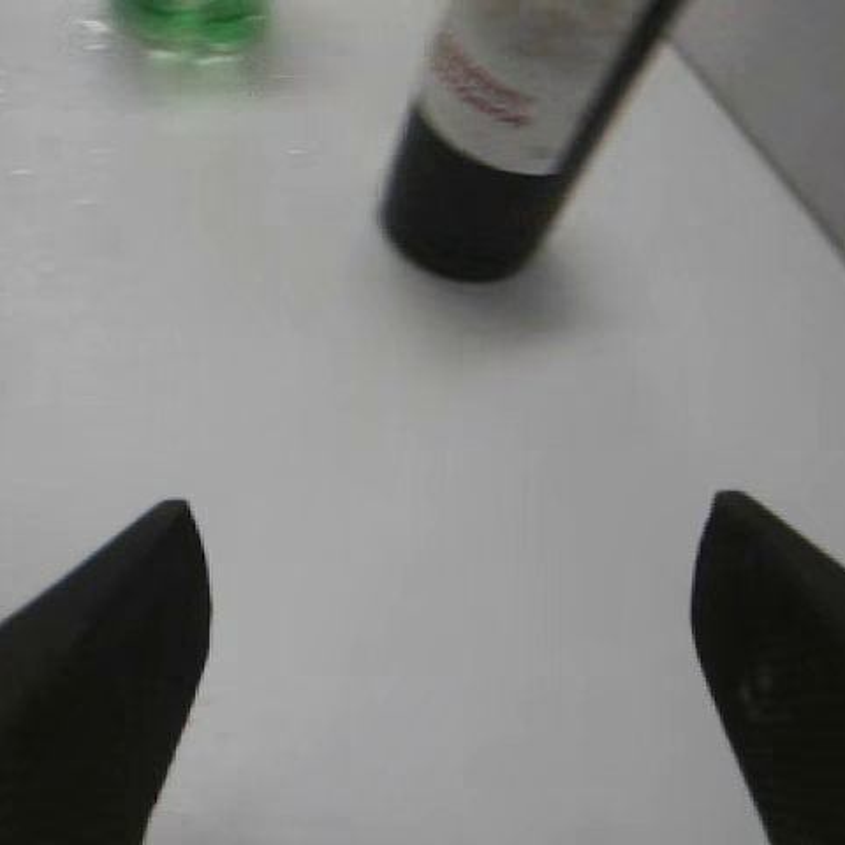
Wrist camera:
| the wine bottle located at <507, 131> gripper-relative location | 1.7 centimetres right, then 3.8 centimetres up, then 15.7 centimetres forward |
